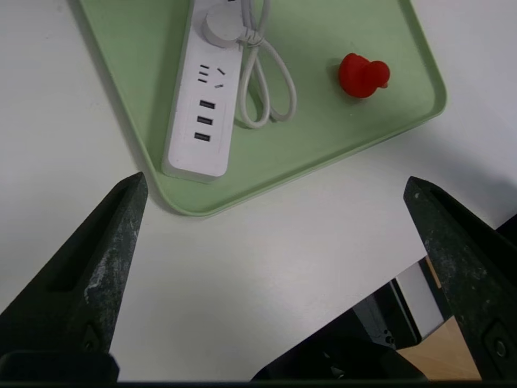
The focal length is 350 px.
### Is the small red rubber duck small enough across to fit a 0.026 metres opening? Reply YES or NO.
NO

### From the camera, how far is the white power strip in meters?
0.279 metres

### The green tray or the white desk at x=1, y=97, which one's closer?
the white desk

### How far are the green tray at x=388, y=121 and the white desk from each other in meters?
0.373 metres

